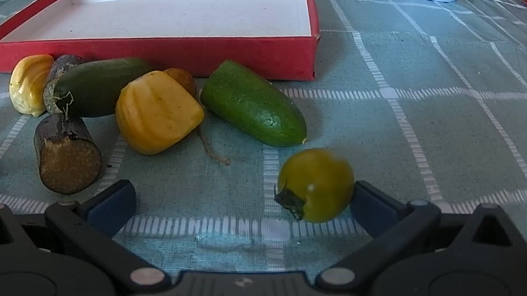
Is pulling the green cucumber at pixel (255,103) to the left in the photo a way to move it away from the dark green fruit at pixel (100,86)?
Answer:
no
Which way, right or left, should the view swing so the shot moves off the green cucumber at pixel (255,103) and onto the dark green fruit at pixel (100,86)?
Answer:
left
